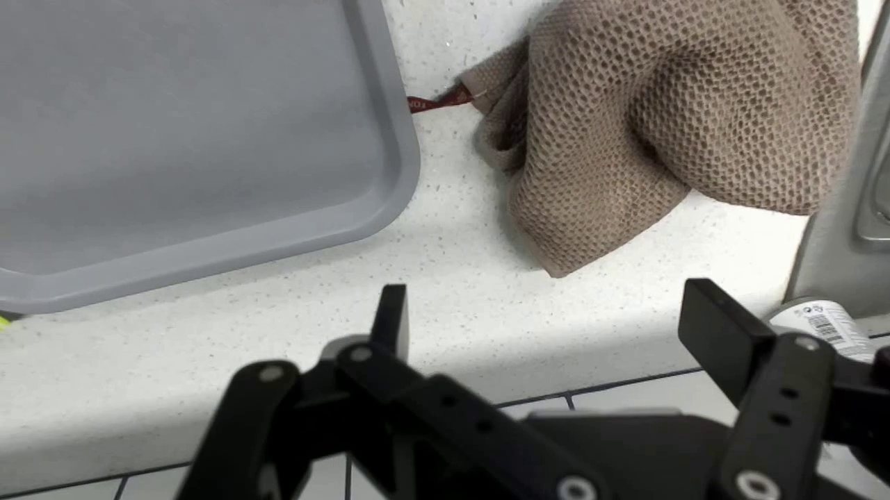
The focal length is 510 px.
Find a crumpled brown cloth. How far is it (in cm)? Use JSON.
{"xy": [598, 139], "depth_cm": 29.3}
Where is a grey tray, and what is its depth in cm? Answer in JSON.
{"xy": [277, 139], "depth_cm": 29.6}
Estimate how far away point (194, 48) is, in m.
0.263
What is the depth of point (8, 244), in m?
0.314
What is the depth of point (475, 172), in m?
0.329
